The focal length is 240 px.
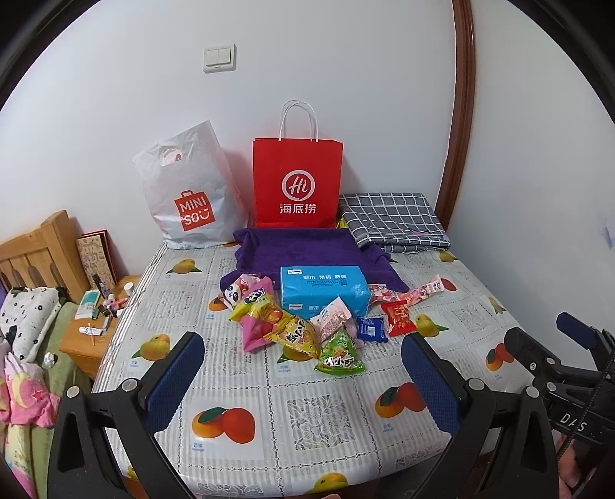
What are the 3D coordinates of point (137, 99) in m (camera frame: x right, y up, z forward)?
(-0.482, 0.485, 0.424)

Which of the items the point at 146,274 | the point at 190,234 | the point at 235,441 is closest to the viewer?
the point at 235,441

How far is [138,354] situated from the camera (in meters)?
0.299

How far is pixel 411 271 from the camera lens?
55.5 cm

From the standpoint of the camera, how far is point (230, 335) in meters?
0.371

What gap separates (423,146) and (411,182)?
14.2 cm

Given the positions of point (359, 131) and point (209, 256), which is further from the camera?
point (359, 131)

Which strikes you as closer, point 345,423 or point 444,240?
point 345,423

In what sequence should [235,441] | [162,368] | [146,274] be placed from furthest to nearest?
1. [146,274]
2. [235,441]
3. [162,368]

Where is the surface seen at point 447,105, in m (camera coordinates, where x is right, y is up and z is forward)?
(0.502, 0.563, 0.567)

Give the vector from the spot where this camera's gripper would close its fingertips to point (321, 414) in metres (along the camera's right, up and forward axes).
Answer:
(0.023, -0.158, 0.134)

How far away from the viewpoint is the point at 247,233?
595mm

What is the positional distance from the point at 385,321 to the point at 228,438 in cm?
32.8

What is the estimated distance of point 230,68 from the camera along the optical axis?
0.445m

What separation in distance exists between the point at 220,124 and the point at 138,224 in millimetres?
431

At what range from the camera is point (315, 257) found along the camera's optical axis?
576 millimetres

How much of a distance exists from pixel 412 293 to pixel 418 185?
49.5 cm

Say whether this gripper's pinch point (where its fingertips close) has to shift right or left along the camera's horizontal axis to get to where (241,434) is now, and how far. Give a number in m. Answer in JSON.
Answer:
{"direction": "left", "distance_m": 0.077}

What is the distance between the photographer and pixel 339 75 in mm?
501

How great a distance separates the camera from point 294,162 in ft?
1.772

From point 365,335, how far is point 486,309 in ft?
1.089

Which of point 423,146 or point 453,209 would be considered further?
point 453,209

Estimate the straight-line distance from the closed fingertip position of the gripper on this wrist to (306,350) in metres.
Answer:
0.220

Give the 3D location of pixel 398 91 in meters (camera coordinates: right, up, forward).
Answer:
(0.291, 0.540, 0.541)

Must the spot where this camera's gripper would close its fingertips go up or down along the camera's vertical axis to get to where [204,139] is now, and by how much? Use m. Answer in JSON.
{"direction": "up", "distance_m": 0.312}

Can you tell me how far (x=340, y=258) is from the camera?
1.907ft

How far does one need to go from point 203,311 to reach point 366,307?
0.984 feet
